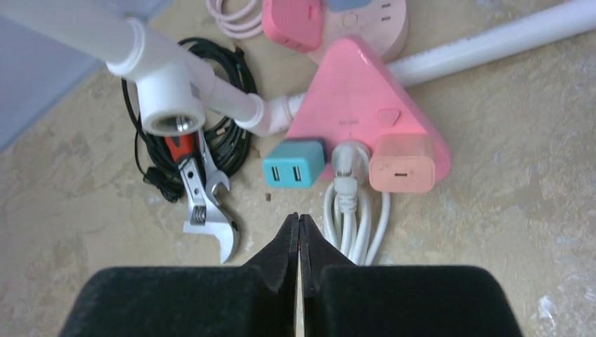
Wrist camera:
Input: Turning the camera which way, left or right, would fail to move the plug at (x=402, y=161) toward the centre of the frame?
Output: left
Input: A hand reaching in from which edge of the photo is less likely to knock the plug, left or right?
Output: left
